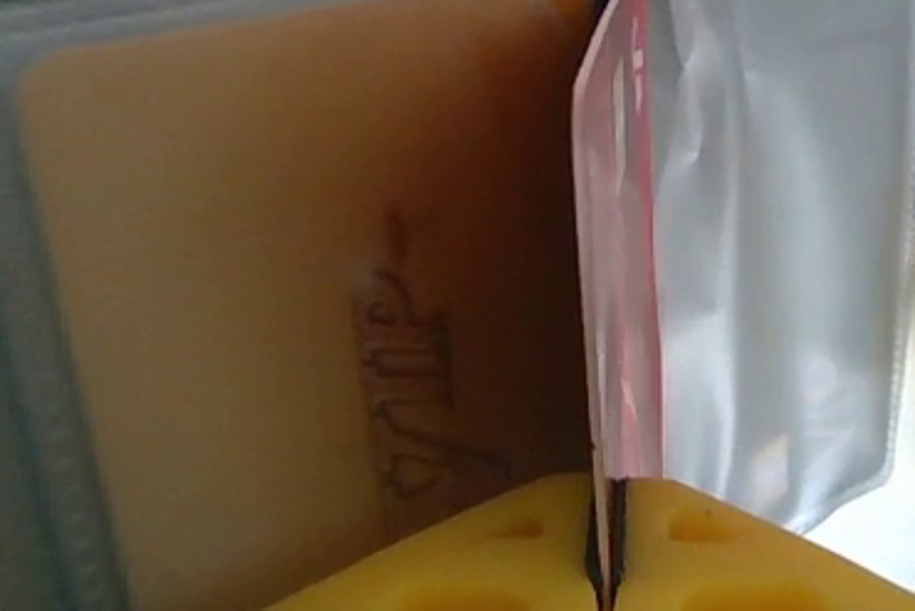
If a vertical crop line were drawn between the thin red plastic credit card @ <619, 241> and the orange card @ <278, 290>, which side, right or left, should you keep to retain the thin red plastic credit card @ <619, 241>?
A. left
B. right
B. right

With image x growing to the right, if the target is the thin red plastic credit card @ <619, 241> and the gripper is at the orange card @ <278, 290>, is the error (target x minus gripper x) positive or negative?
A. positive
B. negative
A. positive

